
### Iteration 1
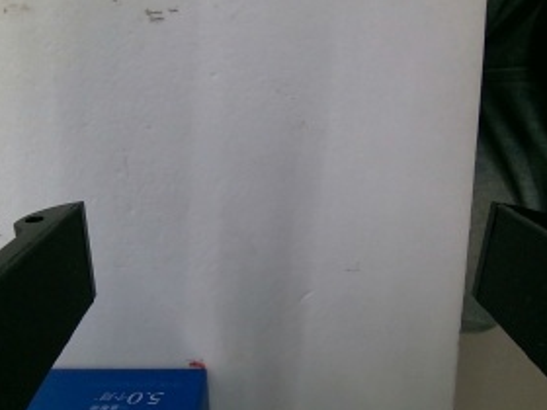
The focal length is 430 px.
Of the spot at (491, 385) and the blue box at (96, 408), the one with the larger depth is the spot at (491, 385).

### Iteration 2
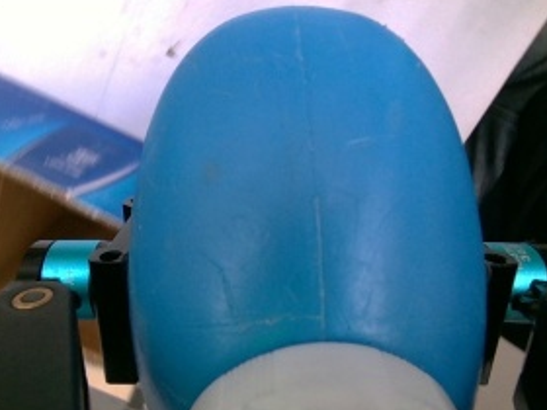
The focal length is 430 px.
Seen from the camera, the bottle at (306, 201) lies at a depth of 0.070 meters.
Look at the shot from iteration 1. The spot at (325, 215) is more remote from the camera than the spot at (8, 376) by 0.164 meters.
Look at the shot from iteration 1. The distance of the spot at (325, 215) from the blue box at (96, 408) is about 0.149 meters.
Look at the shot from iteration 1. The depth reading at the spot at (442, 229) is 0.231 meters.
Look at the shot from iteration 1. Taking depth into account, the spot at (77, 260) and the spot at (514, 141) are 0.349 meters apart.
